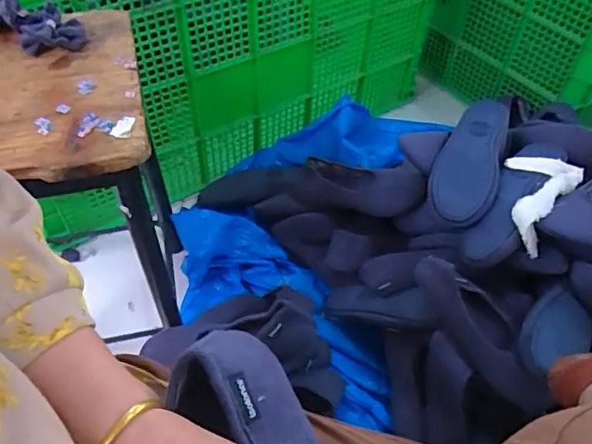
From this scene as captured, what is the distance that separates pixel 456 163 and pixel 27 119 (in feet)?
2.050

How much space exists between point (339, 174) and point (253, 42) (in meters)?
0.313

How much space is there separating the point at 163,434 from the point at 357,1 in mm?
1060

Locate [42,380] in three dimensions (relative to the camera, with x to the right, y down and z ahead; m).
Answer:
(-0.124, 0.077, 0.248)

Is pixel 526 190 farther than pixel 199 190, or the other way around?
pixel 199 190

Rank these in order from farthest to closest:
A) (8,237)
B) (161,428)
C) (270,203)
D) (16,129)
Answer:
1. (270,203)
2. (16,129)
3. (8,237)
4. (161,428)

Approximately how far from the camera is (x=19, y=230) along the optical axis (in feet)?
0.954

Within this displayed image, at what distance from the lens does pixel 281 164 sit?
117.2cm

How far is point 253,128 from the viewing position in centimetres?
117.1

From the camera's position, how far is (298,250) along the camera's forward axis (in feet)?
3.391

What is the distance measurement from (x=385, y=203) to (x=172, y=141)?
464 mm

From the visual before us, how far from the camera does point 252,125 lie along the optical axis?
1160 mm

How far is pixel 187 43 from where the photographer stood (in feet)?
3.050

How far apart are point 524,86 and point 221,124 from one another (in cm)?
76.2

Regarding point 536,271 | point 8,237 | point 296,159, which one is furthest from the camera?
point 296,159

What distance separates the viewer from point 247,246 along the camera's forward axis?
103.0 centimetres

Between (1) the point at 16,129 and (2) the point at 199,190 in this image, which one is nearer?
(1) the point at 16,129

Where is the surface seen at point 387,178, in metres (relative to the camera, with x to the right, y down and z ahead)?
(0.171, -0.082, 0.954)

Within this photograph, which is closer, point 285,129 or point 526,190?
point 526,190

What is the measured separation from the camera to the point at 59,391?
0.814 feet

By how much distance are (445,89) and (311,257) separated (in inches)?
29.29

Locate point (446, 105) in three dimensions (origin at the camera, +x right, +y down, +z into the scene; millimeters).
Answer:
(418, -322, 1412)

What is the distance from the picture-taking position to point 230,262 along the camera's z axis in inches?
40.13
